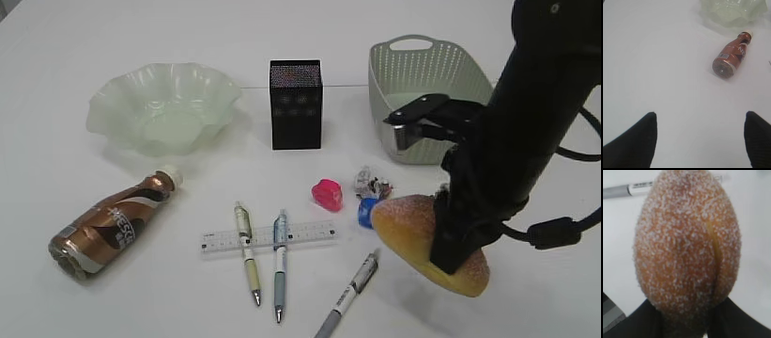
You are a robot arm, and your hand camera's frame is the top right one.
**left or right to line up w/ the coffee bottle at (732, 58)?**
right

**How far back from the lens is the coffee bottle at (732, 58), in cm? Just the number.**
39.1

